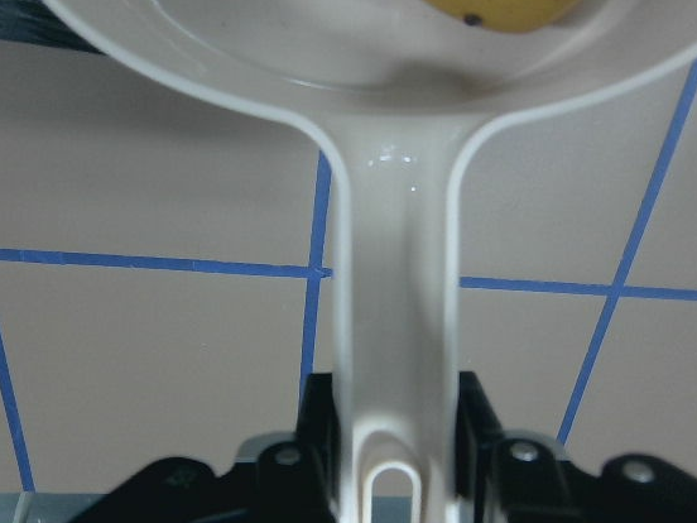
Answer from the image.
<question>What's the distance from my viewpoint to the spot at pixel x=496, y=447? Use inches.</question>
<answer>4.3 inches</answer>
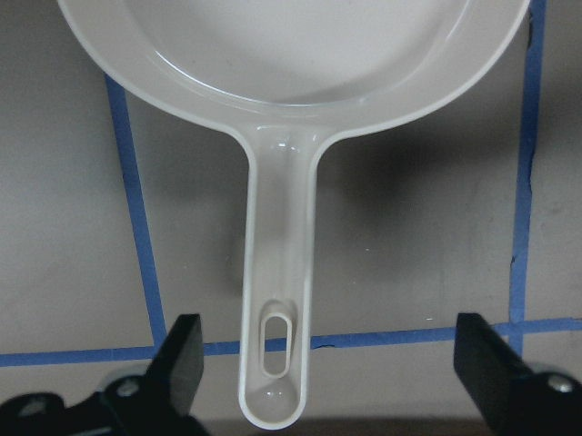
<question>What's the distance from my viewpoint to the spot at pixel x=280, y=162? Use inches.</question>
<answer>8.6 inches</answer>
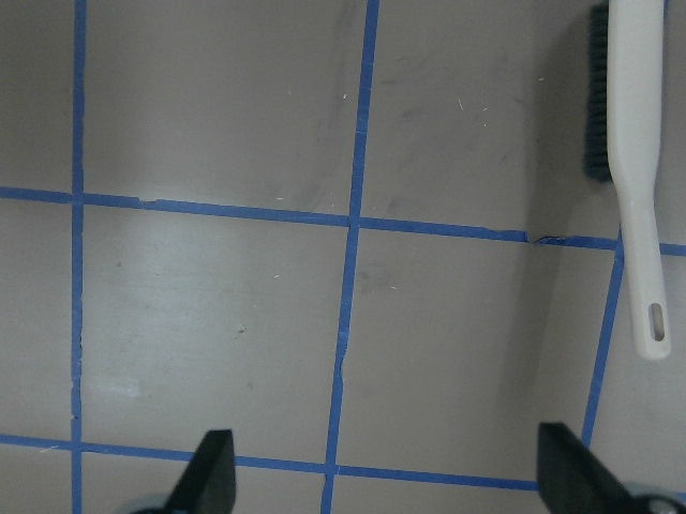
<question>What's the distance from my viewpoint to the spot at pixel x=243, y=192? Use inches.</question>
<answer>17.1 inches</answer>
